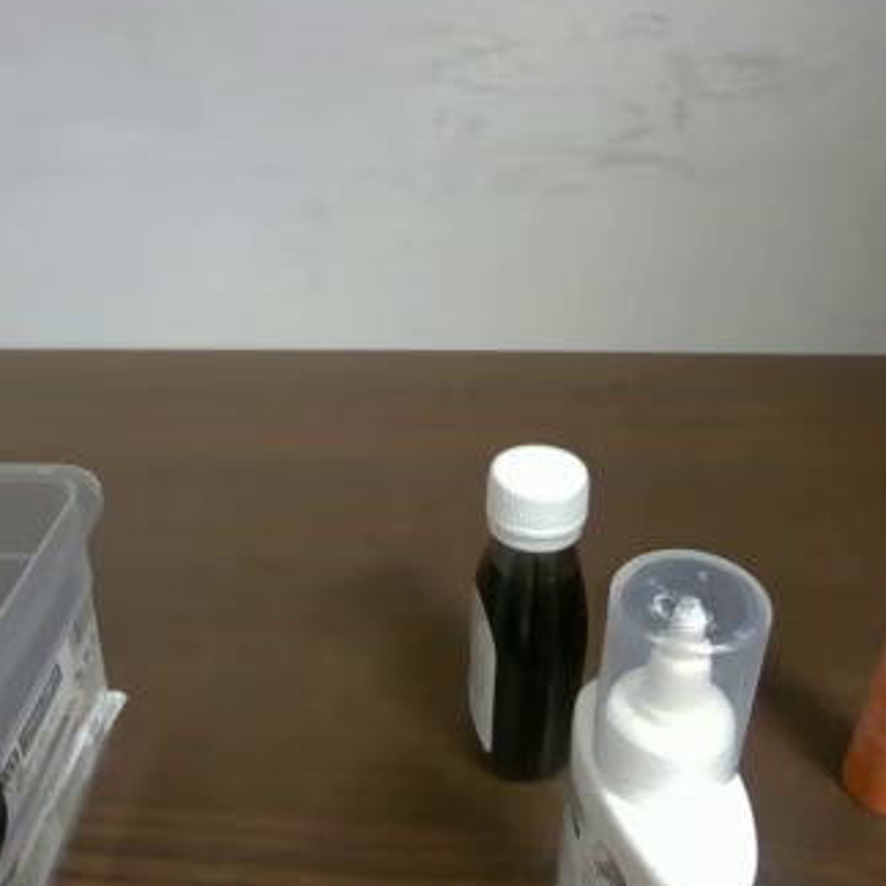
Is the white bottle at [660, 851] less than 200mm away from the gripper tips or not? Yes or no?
yes
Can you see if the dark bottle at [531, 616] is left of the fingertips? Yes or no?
no
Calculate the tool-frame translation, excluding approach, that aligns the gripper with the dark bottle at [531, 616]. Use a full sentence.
To center the dark bottle at [531, 616] on the tool axis, the gripper moves 32mm to the right and 87mm down.
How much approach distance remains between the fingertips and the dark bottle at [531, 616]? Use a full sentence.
Ignoring sideways offset, the dark bottle at [531, 616] is ahead of the fingertips along the gripper's axis by 155mm.
